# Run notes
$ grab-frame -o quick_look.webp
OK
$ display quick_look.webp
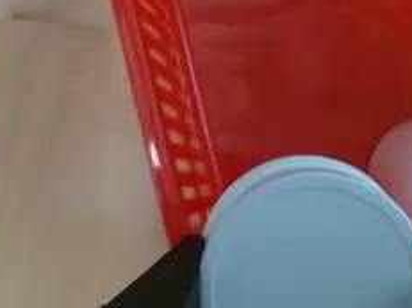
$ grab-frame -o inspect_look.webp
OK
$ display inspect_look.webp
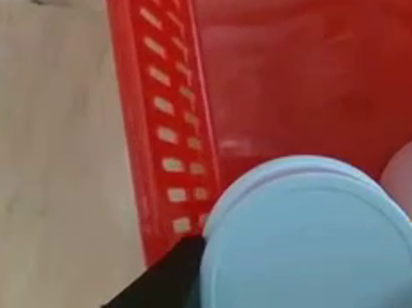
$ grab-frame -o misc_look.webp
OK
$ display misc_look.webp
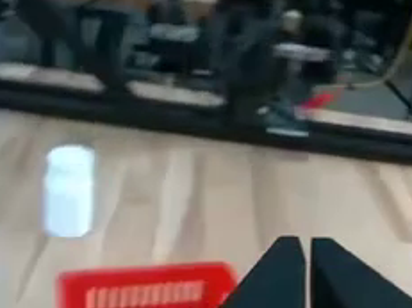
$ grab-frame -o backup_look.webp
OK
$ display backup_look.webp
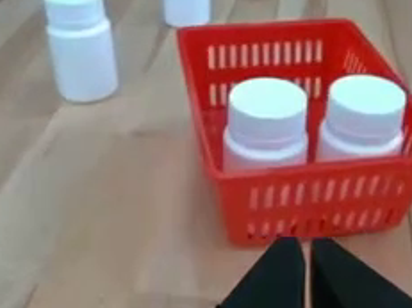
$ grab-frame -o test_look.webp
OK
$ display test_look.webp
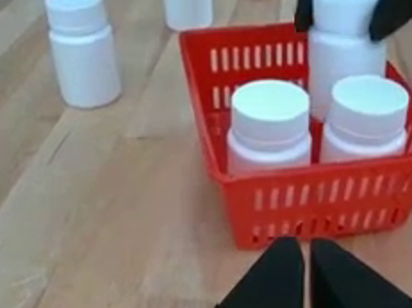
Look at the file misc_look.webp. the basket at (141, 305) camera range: 39.0 centimeters.
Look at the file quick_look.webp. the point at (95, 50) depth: 19.2 centimeters.
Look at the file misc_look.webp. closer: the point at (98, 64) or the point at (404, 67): The point at (98, 64).
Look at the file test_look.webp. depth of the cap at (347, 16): 27.7 centimeters.
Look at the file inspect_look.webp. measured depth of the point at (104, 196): 17.8 centimeters.
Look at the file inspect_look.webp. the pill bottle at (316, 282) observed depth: 8.4 centimeters.
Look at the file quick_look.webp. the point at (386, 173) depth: 16.5 centimeters.
